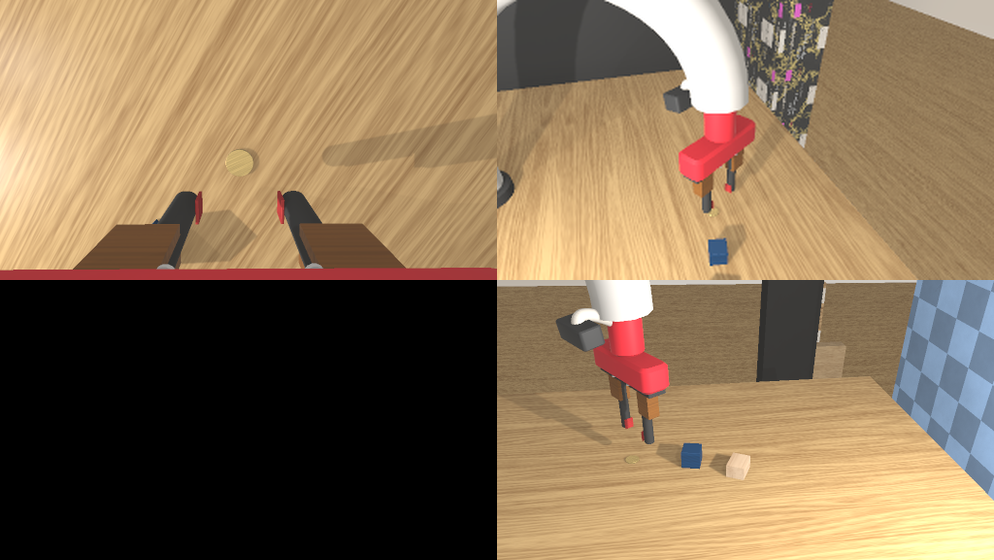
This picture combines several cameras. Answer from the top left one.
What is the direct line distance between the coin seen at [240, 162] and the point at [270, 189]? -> 1.1 inches
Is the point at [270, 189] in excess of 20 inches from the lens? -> no
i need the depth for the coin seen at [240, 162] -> 7.1 inches
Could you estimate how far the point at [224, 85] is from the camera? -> 6.8 inches
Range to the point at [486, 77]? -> 6.8 inches
